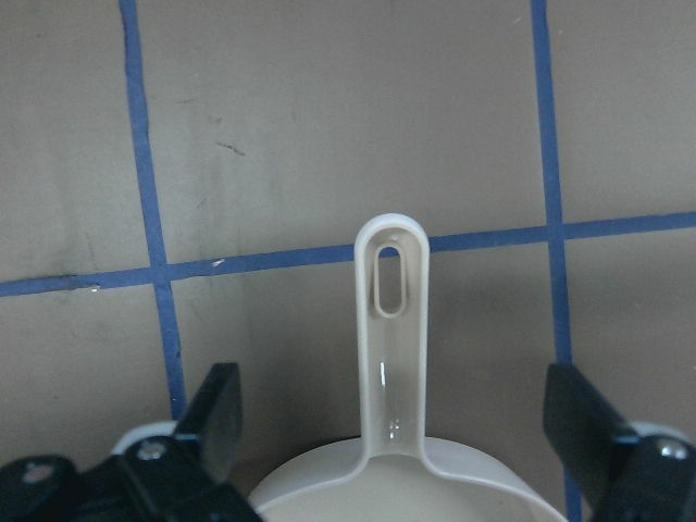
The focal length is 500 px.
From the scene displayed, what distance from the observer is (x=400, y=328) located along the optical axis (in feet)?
0.998

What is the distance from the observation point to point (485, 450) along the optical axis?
0.306m

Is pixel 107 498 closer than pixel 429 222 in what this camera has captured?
Yes

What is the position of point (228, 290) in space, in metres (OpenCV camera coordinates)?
(-0.075, 0.019, 0.303)

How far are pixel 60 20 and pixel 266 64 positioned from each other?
0.414 feet

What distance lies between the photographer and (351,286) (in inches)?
11.94

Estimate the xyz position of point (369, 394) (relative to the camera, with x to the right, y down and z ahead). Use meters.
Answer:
(0.010, 0.082, 0.305)

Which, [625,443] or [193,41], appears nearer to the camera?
[625,443]

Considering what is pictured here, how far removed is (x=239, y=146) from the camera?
300mm

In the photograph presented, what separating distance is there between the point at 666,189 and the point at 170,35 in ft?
1.020

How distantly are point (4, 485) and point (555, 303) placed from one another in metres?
0.282

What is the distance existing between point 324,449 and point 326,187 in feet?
0.520

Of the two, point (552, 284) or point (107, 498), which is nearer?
point (107, 498)

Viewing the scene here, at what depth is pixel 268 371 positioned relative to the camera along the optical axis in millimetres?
305

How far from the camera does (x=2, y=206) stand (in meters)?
0.301

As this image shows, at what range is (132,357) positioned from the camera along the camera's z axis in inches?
11.98

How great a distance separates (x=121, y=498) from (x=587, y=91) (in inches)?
12.27

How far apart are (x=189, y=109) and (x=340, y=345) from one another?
168 millimetres

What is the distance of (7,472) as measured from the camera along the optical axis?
0.096m

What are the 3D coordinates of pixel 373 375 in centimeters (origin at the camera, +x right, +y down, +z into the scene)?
(1.3, 7.1, 30.5)

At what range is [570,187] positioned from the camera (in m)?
0.302
